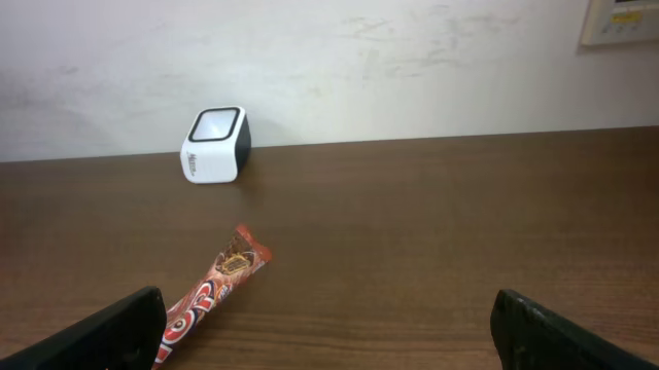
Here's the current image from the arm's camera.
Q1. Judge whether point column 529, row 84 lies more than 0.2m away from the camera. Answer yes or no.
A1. yes

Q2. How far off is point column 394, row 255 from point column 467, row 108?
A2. 0.355m

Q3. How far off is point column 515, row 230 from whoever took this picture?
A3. 0.365m

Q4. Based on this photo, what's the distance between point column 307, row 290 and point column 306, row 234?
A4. 0.087m

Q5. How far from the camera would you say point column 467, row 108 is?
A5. 0.579m

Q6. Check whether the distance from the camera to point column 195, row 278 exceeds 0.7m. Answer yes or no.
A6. no

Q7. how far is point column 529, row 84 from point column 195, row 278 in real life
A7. 0.579m

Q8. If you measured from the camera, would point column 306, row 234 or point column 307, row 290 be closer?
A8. point column 307, row 290

